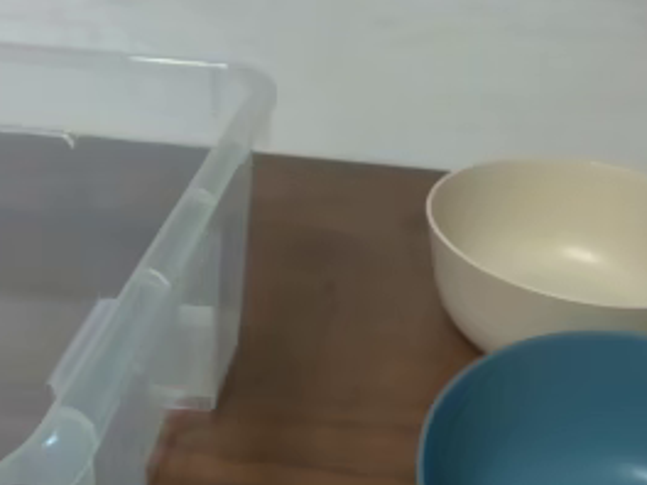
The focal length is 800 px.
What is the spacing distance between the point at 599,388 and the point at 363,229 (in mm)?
237

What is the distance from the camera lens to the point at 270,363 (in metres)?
0.401

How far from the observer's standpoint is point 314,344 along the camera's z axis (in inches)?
16.36

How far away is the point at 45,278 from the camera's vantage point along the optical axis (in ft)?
1.431

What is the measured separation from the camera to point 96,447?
16.9 centimetres

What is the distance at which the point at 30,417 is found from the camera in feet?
1.189

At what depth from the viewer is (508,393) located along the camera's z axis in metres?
0.304

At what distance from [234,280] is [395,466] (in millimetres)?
113

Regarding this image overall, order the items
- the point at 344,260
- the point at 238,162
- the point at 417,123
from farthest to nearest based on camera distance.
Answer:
the point at 417,123, the point at 344,260, the point at 238,162

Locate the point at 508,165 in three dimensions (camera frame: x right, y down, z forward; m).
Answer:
(0.111, -0.046, 0.466)

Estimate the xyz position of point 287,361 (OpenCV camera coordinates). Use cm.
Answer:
(-1.6, 6.0, 40.3)

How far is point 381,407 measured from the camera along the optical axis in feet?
1.218

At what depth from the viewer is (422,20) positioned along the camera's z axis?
0.541 metres

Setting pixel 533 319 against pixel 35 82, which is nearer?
pixel 533 319

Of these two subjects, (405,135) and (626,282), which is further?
(405,135)

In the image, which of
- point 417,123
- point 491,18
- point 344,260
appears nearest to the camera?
point 344,260

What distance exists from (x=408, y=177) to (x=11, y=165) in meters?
0.285

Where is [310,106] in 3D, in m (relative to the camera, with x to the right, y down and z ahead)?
(-0.008, -0.098, 0.588)

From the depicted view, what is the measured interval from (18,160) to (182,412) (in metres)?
0.149

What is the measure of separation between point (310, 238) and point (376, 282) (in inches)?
2.59

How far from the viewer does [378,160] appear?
0.603 metres

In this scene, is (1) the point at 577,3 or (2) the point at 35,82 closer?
(2) the point at 35,82

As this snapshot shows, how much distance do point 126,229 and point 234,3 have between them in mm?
218
